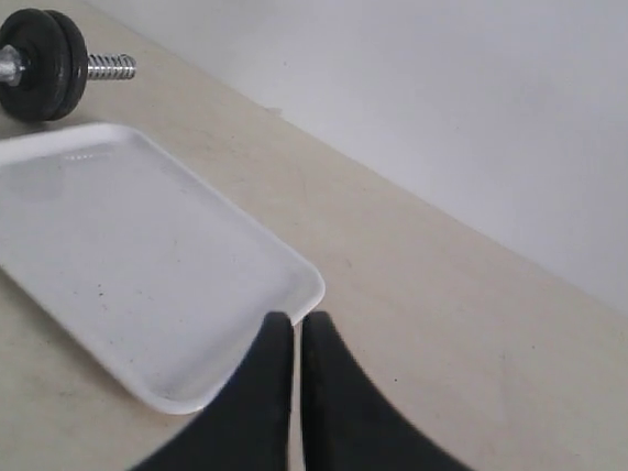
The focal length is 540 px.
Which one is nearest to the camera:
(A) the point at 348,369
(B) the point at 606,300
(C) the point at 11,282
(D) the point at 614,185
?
(A) the point at 348,369

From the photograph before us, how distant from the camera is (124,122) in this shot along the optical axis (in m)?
0.524

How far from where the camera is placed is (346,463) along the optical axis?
2.59 inches

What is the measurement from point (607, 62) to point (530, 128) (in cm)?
9.6

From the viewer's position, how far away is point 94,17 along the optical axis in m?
0.696

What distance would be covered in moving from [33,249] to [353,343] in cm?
23.2

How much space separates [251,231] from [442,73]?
30.6cm

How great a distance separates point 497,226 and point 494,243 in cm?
2.2

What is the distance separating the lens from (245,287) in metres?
0.410

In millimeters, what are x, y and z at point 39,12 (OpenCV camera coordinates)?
(-223, -181, 431)

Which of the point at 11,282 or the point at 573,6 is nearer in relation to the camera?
the point at 11,282

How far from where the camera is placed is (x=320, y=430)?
0.251 feet

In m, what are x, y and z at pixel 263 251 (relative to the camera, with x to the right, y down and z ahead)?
(-0.042, 0.013, 0.454)

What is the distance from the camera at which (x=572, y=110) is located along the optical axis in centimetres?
57.8

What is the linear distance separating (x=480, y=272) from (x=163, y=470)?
0.565 meters

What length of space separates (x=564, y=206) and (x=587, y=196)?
0.085ft

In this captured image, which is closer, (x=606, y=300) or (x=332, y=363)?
(x=332, y=363)

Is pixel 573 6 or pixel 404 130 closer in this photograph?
pixel 573 6

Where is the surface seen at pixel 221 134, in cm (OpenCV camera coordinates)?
(-10.1, -11.0, 58.8)

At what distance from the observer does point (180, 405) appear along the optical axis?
1.001 feet

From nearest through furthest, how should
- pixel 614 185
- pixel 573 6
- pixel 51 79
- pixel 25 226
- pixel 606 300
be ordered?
pixel 25 226 → pixel 51 79 → pixel 573 6 → pixel 614 185 → pixel 606 300

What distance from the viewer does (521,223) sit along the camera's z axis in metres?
0.650

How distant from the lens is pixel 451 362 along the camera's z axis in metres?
0.449
